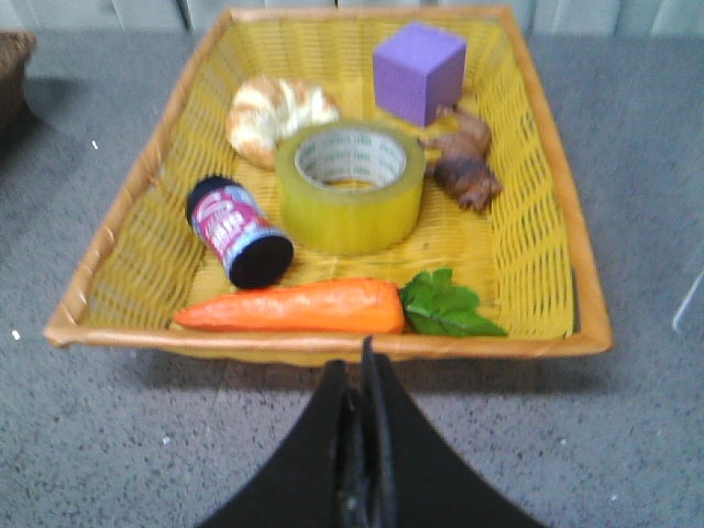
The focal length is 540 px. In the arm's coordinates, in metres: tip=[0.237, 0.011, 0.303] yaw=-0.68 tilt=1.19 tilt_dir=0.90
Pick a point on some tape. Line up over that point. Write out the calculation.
Tape: pixel (350, 175)
Spot straight below the gripper: below the picture
Error right in the picture ≈ -0.008 m
Error up in the picture ≈ 0.309 m
Picture right, in the arm's axes = (cos(yaw), sin(yaw)) = (cos(-0.68), sin(-0.68)) = (0.778, -0.629)
Picture up, in the arm's axes = (-sin(yaw), cos(yaw)) = (0.629, 0.778)
Move = error right · picture right + error up · picture up = -0.008 · (0.778, -0.629) + 0.309 · (0.629, 0.778) = (0.188, 0.245) m
New position = tip + move = (0.237, 0.011) + (0.188, 0.245) = (0.425, 0.256) m
Length of the move = √(0.188² + 0.245²) = 0.309 m
Lined up to begin with (within 0.02 m)? 0.309 ≥ 0.02, so no
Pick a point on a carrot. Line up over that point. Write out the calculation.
Carrot: pixel (341, 305)
Spot straight below the gripper: below the picture
Error right in the picture ≈ -0.014 m
Error up in the picture ≈ 0.146 m
Picture right, in the arm's axes = (cos(yaw), sin(yaw)) = (cos(-0.68), sin(-0.68)) = (0.778, -0.629)
Picture up, in the arm's axes = (-sin(yaw), cos(yaw)) = (0.629, 0.778)
Move = error right · picture right + error up · picture up = -0.014 · (0.778, -0.629) + 0.146 · (0.629, 0.778) = (0.081, 0.122) m
New position = tip + move = (0.237, 0.011) + (0.081, 0.122) = (0.318, 0.133) m
Length of the move = √(0.081² + 0.122²) = 0.146 m
Lined up to begin with (within 0.02 m)? 0.146 ≥ 0.02, so no
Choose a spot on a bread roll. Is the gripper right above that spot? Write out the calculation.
Bread roll: pixel (272, 107)
Spot straight below the gripper: below the picture
Error right in the picture ≈ -0.071 m
Error up in the picture ≈ 0.354 m
Picture right, in the arm's axes = (cos(yaw), sin(yaw)) = (cos(-0.68), sin(-0.68)) = (0.778, -0.629)
Picture up, in the arm's axes = (-sin(yaw), cos(yaw)) = (0.629, 0.778)
Move = error right · picture right + error up · picture up = -0.071 · (0.778, -0.629) + 0.354 · (0.629, 0.778) = (0.167, 0.320) m
New position = tip + move = (0.237, 0.011) + (0.167, 0.320) = (0.404, 0.331) m
Length of the move = √(0.167² + 0.320²) = 0.361 m
Lined up (within 0.02 m)? 0.361 ≥ 0.02, so no
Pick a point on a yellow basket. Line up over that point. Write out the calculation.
Yellow basket: pixel (521, 255)
Spot straight below the gripper: below the picture
Error right in the picture ≈ 0.103 m
Error up in the picture ≈ 0.194 m
Picture right, in the arm's axes = (cos(yaw), sin(yaw)) = (cos(-0.68), sin(-0.68)) = (0.778, -0.629)
Picture up, in the arm's axes = (-sin(yaw), cos(yaw)) = (0.629, 0.778)
Move = error right · picture right + error up · picture up = 0.103 · (0.778, -0.629) + 0.194 · (0.629, 0.778) = (0.202, 0.086) m
New position = tip + move = (0.237, 0.011) + (0.202, 0.086) = (0.439, 0.097) m
Length of the move = √(0.202² + 0.086²) = 0.220 m
Lined up to begin with (within 0.02 m)? 0.220 ≥ 0.02, so no
